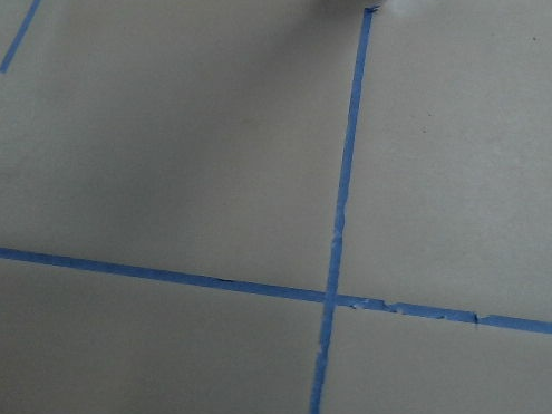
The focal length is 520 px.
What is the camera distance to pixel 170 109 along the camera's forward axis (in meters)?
0.554

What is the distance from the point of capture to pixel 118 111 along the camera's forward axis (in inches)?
21.98

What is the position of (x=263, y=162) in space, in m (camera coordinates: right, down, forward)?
(-0.012, -0.044, 0.516)

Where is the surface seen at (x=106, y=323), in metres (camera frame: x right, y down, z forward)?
(-0.148, 0.102, 0.457)

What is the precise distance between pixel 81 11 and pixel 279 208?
353 millimetres

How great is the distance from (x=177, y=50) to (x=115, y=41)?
75 mm

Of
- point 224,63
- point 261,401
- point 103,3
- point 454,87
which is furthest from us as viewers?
point 103,3

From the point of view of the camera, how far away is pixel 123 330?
45.3 cm

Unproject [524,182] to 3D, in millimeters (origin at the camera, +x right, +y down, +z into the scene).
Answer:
(238, -24, 482)

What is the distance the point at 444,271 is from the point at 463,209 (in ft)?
0.217

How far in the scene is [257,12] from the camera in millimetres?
604

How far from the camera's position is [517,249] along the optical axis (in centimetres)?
45.4

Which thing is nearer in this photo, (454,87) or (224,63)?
(454,87)

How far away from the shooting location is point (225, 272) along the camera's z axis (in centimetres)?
46.8

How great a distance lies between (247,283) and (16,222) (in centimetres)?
23.5

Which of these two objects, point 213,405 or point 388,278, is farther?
point 388,278

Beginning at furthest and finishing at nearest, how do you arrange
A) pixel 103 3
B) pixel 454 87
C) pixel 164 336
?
pixel 103 3, pixel 454 87, pixel 164 336

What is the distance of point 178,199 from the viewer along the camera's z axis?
506 millimetres

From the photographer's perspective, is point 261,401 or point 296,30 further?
point 296,30

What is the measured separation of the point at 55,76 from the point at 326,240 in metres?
0.356

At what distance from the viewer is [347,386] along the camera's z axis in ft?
1.365

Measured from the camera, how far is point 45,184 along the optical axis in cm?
52.5

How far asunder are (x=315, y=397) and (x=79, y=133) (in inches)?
14.03
